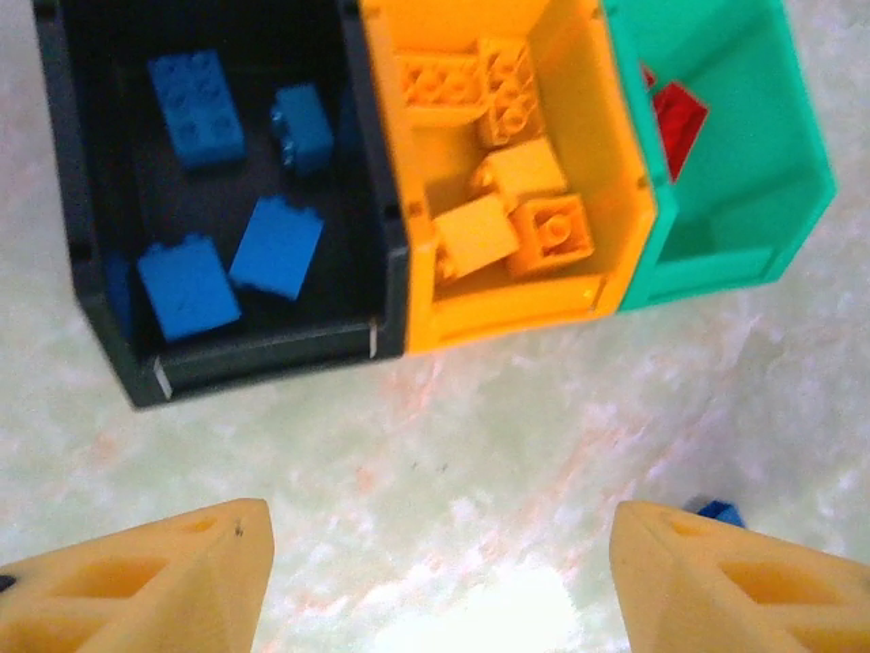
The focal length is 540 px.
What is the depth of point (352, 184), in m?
0.251
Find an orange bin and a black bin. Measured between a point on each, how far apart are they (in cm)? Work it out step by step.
Orange bin: pixel (439, 53), depth ≈ 30.8 cm
Black bin: pixel (131, 197), depth ≈ 24.5 cm
Gap across the image ≈ 17.4 cm
Depth gap = 30.8 - 24.5 = 6.3 cm
Distance = sqrt(gap across the image^2 + depth gap^2) = sqrt(17.4^2 + 6.3^2) = 18.5 cm
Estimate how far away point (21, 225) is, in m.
0.248
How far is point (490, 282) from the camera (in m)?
0.299
